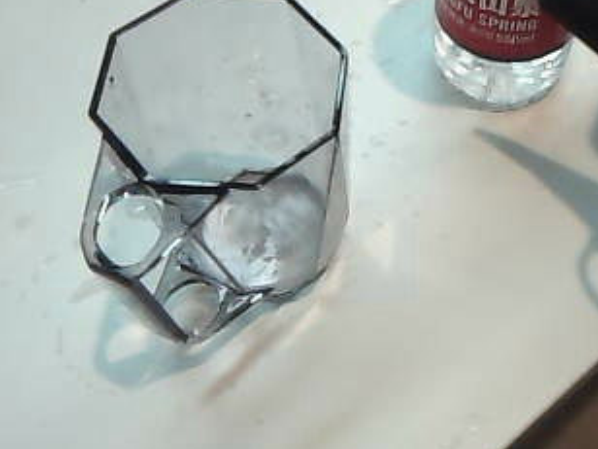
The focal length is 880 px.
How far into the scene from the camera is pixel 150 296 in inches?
11.36

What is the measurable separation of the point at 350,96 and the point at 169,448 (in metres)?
0.17

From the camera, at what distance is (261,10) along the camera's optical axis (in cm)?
31.0

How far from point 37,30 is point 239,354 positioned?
0.19m

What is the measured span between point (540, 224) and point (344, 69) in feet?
0.42

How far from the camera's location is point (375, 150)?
15.47 inches

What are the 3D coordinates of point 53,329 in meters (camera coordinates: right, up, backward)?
(-0.095, -0.041, -0.366)

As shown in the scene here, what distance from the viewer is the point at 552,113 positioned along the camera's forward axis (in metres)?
0.39

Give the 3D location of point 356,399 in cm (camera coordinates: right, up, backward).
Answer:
(2.2, -6.7, -34.0)

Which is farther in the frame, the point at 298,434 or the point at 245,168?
the point at 245,168

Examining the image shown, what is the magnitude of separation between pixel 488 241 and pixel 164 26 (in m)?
0.15

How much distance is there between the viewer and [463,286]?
357mm

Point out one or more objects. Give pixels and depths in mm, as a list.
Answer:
- mug (218,160): 389 mm

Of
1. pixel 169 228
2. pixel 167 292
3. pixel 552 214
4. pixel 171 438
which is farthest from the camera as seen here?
pixel 552 214

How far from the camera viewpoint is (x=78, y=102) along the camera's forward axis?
0.42 m

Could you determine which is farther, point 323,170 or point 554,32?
point 554,32

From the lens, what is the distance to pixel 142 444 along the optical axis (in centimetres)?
34.0

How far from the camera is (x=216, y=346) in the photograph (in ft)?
1.17
